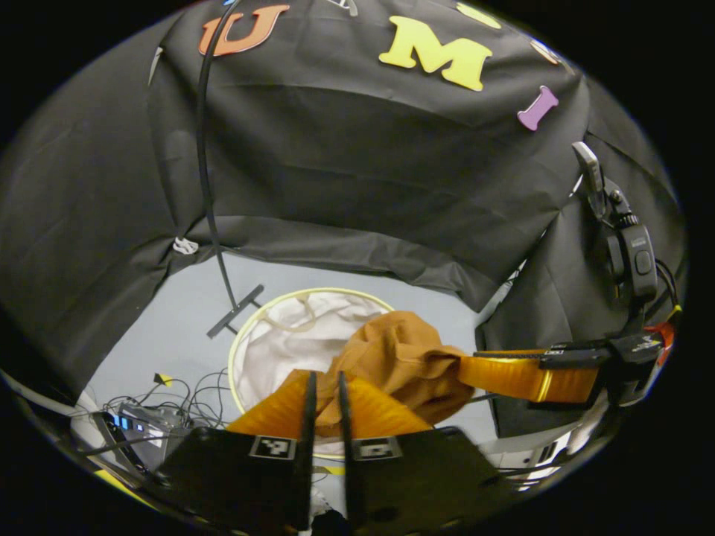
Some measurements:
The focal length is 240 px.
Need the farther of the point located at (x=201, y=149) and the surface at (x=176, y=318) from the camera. I think the surface at (x=176, y=318).
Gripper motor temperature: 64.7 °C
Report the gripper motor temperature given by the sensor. The gripper motor temperature reads 64.7 °C.
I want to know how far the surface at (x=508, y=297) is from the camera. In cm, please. Approximately 88.3 cm.
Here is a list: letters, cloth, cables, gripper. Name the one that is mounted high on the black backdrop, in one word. Letters
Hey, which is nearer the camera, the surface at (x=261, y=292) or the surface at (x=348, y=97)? Closer: the surface at (x=348, y=97)
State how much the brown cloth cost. The photo can't tell its price.
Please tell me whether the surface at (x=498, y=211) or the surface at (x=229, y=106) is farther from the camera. It would be the surface at (x=498, y=211).
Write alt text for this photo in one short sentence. Two robot grippers hold a brown cloth over a round, white-lined container in front of a black fabric backdrop.
